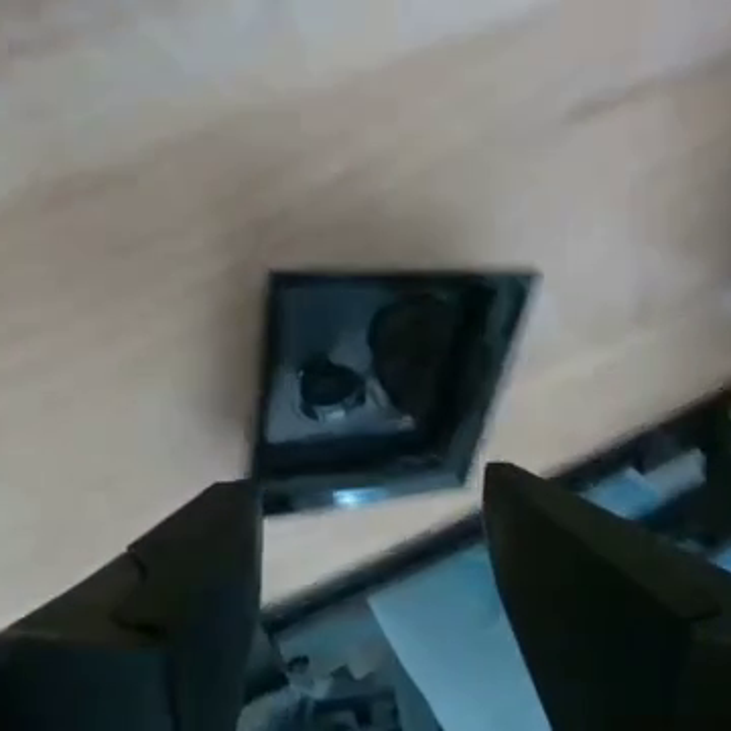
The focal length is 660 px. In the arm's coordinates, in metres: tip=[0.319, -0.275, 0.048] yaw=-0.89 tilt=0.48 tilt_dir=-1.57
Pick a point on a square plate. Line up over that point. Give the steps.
Square plate: at (392, 382)
Where the gripper would land: (279, 352)
Gap right in the picture ~ 0.026 m
Gap up in the picture ~ -0.012 m
Picture right, in the arm's axes = (cos(yaw), sin(yaw)) = (cos(-0.89), sin(-0.89)) = (0.629, -0.777)
Picture up, in the arm's axes = (-sin(yaw), cos(yaw)) = (0.777, 0.629)
Move = gap right * picture right + gap up * picture up = 0.026 * (0.629, -0.777) + (-0.012) * (0.777, 0.629) = (0.007, -0.028) m
New position = tip + move = (0.319, -0.275) + (0.007, -0.028) = (0.326, -0.303) m
Length of the move = sqrt(0.007**2 + (-0.028)**2) = 0.029 m
Lined up before the move (within 0.02 m)? 0.029 >= 0.02, so no
